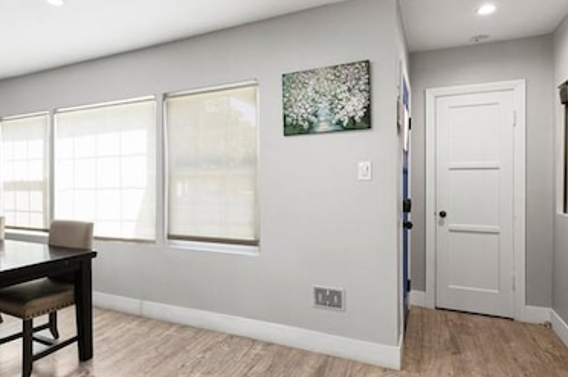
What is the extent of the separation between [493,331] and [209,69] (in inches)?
126

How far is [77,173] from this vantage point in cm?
400

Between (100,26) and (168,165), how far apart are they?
129cm

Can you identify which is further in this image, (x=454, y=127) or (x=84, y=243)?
(x=454, y=127)

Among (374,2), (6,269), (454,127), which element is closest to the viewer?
(6,269)

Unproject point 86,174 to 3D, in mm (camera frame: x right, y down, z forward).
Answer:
(-2079, -144, 3945)

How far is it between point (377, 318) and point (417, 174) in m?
1.80

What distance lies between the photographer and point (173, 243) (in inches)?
140

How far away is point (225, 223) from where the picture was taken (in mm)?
3382

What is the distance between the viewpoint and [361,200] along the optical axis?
2.87 metres

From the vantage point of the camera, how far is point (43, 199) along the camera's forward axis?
164 inches

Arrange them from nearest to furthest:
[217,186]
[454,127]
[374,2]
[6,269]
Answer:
[6,269]
[374,2]
[217,186]
[454,127]

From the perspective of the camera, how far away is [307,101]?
2995 millimetres

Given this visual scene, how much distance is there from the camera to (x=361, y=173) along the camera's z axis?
287 cm

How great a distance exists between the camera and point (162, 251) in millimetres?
3536

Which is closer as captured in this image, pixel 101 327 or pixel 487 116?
pixel 101 327

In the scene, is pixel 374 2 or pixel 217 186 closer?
pixel 374 2

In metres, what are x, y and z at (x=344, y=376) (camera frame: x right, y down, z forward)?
(0.36, 1.20, 2.67)

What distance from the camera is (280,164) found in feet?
10.2

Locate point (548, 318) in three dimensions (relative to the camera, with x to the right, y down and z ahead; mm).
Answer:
(2214, 1107, 3841)

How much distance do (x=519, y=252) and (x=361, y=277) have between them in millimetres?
1845

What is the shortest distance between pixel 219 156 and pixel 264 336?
4.91 ft

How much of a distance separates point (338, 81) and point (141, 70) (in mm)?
1880
